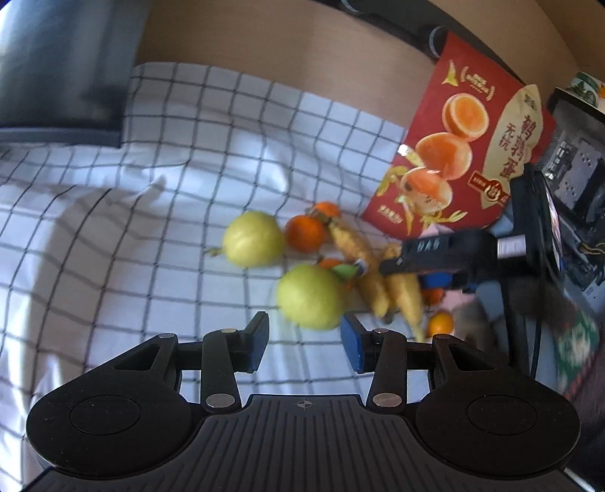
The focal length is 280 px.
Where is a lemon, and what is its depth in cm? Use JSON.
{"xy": [310, 297], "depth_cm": 23.5}
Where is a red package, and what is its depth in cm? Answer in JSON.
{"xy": [465, 151], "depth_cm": 35.4}
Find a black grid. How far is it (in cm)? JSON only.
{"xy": [159, 196], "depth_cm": 31.0}
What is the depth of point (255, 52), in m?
0.32
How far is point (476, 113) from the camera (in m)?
0.32
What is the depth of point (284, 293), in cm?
24.2
